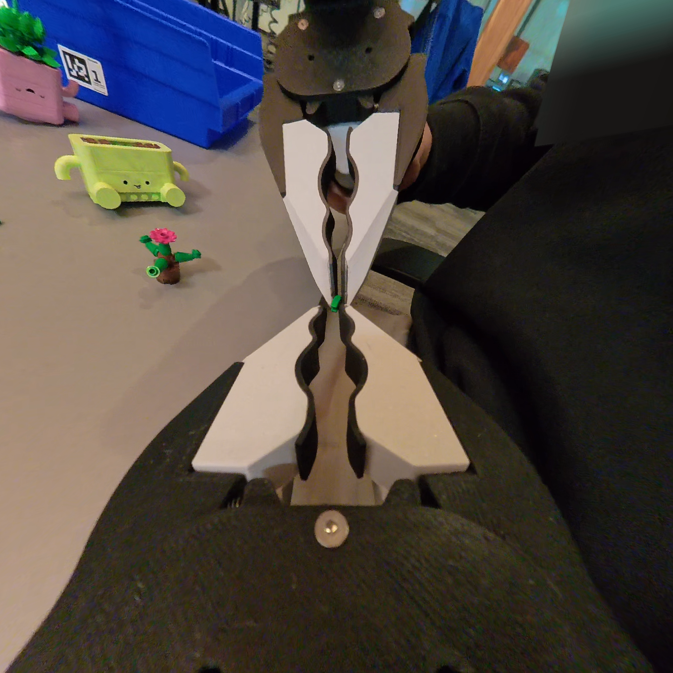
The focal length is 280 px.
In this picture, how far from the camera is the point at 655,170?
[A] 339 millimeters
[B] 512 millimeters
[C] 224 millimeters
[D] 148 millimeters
D
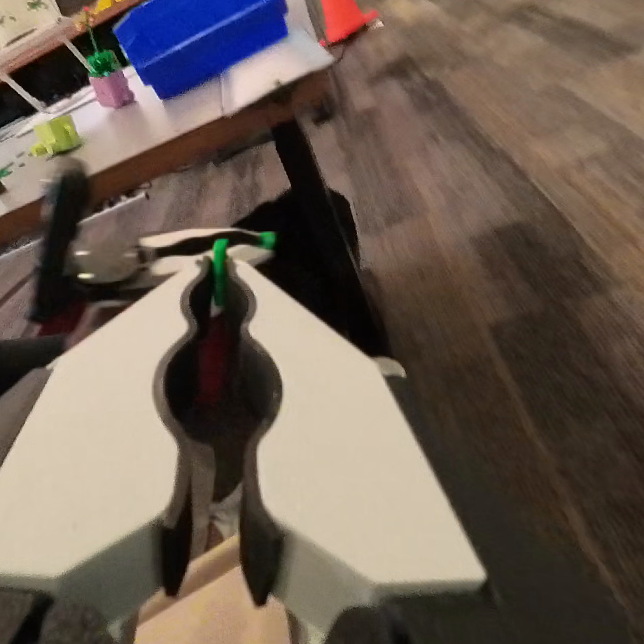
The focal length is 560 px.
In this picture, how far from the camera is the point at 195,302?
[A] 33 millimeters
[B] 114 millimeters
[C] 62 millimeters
B
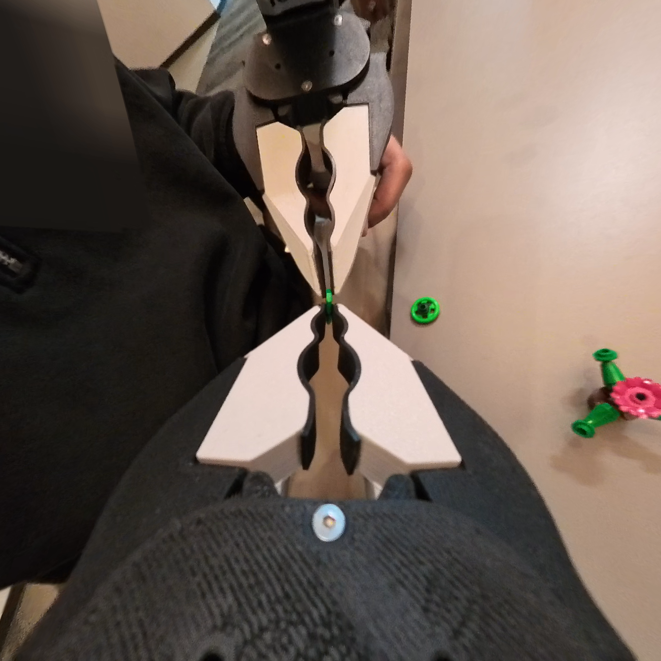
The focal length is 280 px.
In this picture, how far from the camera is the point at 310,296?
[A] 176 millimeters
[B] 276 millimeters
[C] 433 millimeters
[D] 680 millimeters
B
